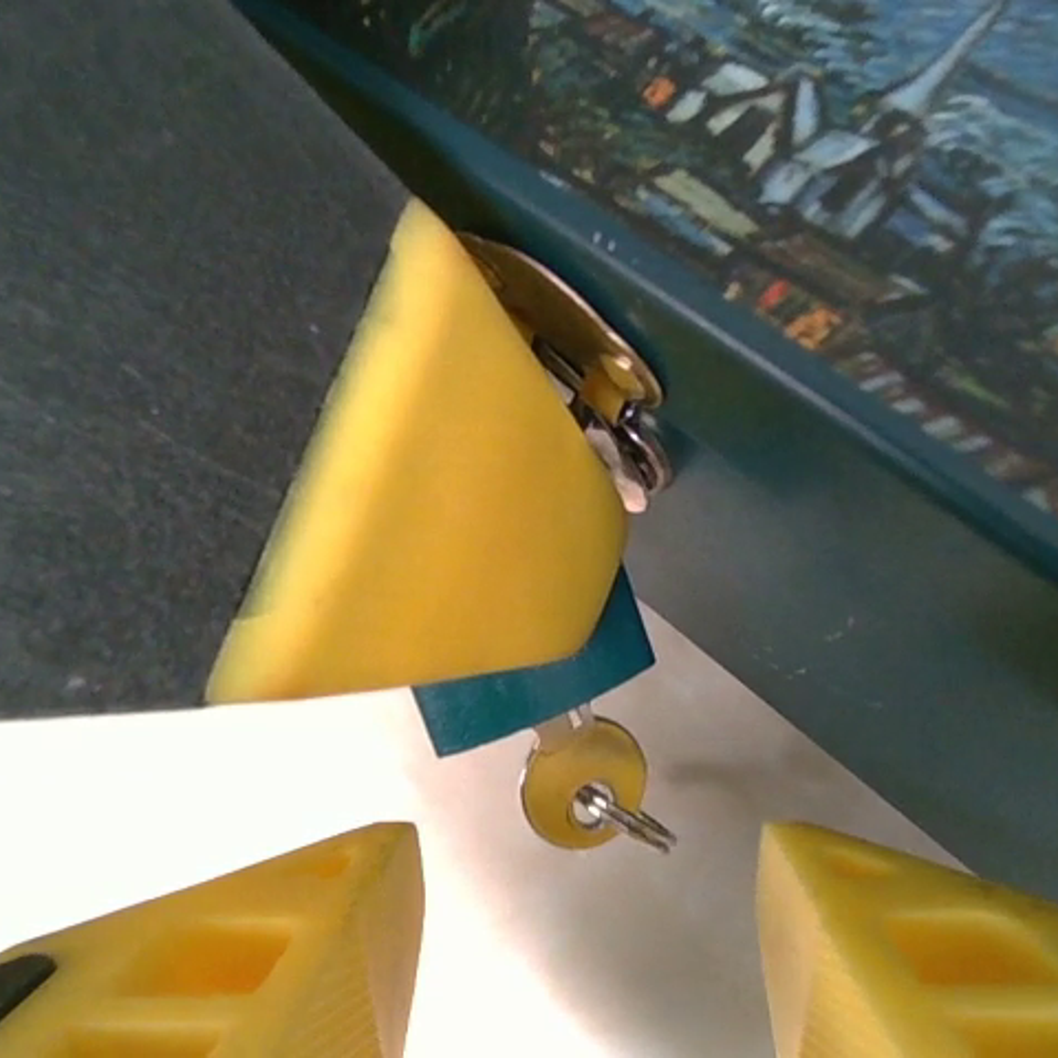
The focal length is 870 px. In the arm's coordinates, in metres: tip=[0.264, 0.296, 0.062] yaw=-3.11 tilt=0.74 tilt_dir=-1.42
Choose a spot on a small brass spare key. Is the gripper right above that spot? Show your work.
Small brass spare key: pixel (589, 785)
Where the gripper would land: (590, 865)
Gap right in the image ≈ 0.000 m
Gap up in the image ≈ 0.008 m
Image right, in the arm's axes = (cos(yaw), sin(yaw)) = (cos(-3.11), sin(-3.11)) = (-1.000, -0.032)
Image up, in the arm's axes = (-sin(yaw), cos(yaw)) = (0.032, -1.000)
Move = gap right × image right + gap up × image up = 0.000 × (-1.000, -0.032) + 0.008 × (0.032, -1.000) = (0.000, -0.008) m
Target = tip + move = (0.264, 0.296) + (0.000, -0.008) = (0.264, 0.288) m
Distance to move = √(0.000² + (-0.008)²) = 0.008 m
Lined up (within 0.02 m)? 0.008 < 0.02, so yes
